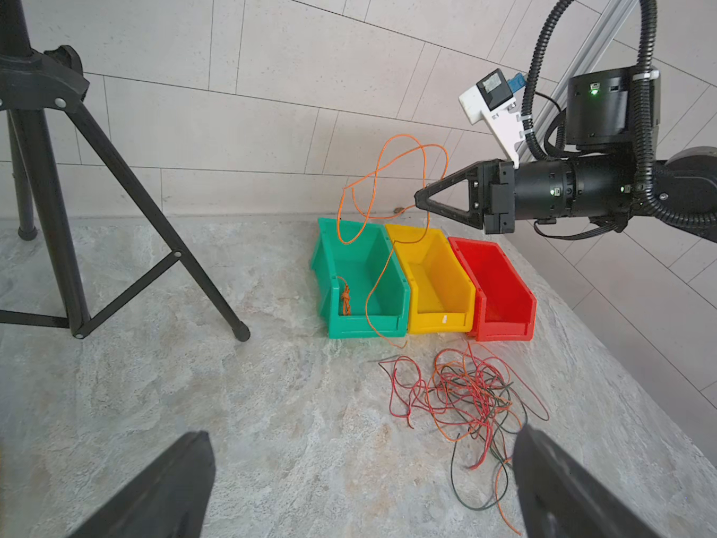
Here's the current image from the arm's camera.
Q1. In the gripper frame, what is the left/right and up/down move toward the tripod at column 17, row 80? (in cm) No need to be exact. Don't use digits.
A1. twenty-two centimetres to the left, seven centimetres up

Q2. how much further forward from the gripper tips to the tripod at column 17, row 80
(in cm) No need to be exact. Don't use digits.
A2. eighteen centimetres

